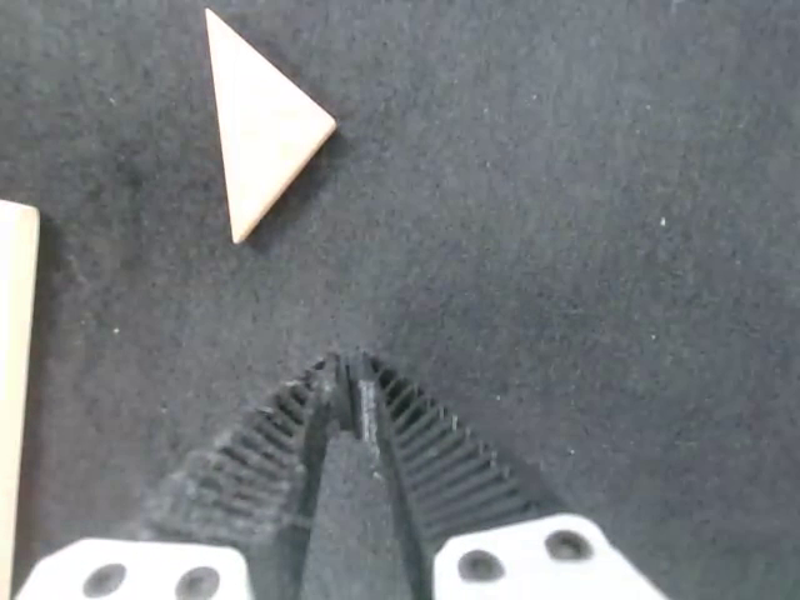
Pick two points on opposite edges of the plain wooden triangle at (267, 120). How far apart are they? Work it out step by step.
Physical size ~ 2.3 cm
Edge pixels: (219, 126), (327, 113)
Apparent size = sqrt((327 - 219)**2 + (126 - 113)**2) = 109 px
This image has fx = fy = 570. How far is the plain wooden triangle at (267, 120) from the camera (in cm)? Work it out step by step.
Depth = focal length * physical size / apparent size = 570 * 2.3 / 109 = 12.0 cm
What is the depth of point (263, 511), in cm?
8.2
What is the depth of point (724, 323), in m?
0.139
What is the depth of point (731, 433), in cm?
14.4
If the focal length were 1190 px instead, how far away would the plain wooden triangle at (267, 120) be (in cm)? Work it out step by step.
Depth = focal length * physical size / apparent size = 1190 * 2.3 / 109 = 25.1 cm
